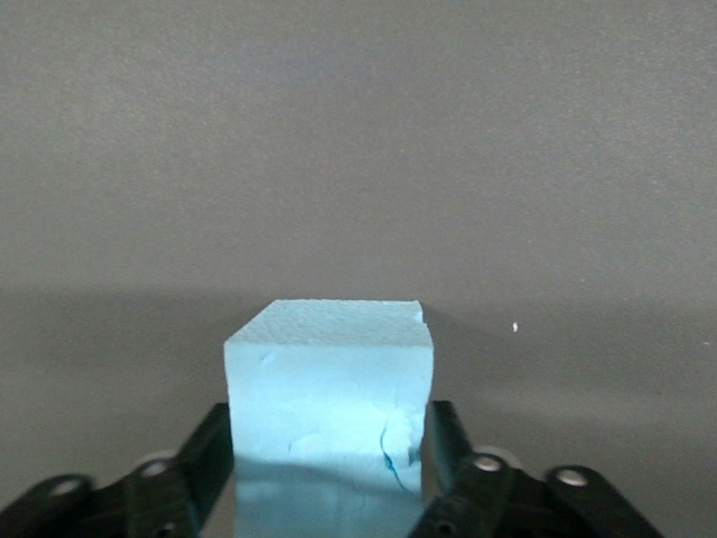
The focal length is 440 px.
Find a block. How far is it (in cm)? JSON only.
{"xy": [329, 376], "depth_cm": 12.5}
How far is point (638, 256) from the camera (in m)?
0.168
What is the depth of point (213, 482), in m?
0.132
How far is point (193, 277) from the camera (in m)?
0.181
